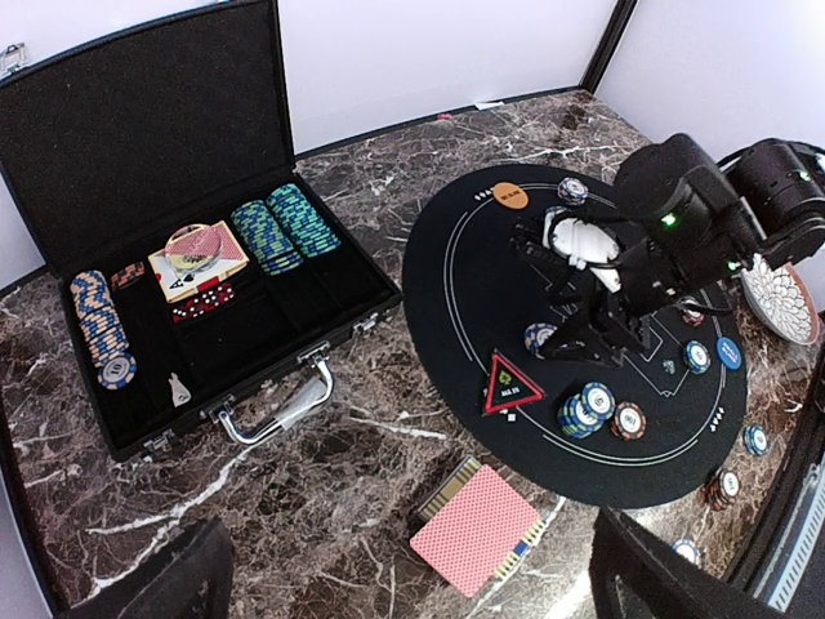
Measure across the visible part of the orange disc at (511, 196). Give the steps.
Real size ≈ 5.1 cm
Endpoints: (493, 187), (528, 204)
Size in pixels = √((528 - 493)² + (204 - 187)²) = 39 px
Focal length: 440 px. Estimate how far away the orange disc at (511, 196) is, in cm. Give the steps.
Depth = focal length · real size / size in pixels = 440 · 5.1 / 39 = 57.5 cm
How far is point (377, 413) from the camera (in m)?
0.379
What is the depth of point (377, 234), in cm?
49.2
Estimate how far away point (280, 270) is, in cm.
40.6
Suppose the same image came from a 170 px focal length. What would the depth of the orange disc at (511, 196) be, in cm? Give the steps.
Depth = focal length · real size / size in pixels = 170 · 5.1 / 39 = 22.2 cm
